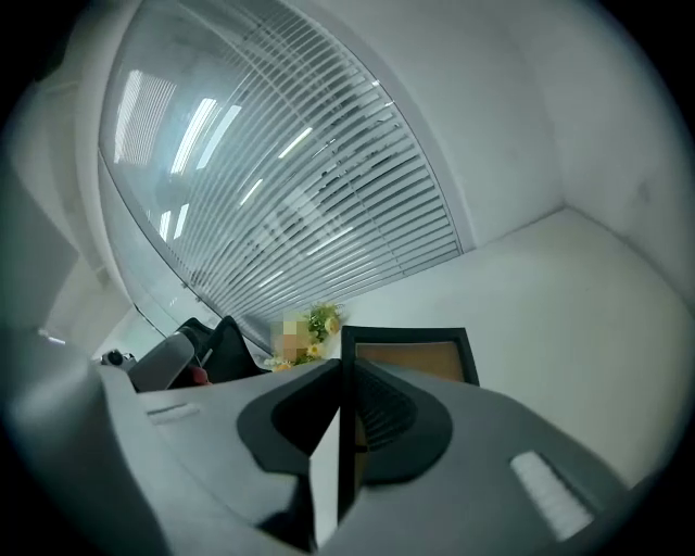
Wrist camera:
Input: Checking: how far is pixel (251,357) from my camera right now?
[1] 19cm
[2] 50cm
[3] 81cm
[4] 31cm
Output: [3]
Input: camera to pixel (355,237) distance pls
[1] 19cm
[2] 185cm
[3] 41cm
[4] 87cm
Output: [3]
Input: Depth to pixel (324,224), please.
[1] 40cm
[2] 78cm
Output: [1]
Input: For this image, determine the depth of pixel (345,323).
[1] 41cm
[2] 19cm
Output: [1]
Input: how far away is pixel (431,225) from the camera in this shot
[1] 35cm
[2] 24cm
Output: [1]
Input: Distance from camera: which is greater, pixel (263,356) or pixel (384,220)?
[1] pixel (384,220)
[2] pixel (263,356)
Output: [2]
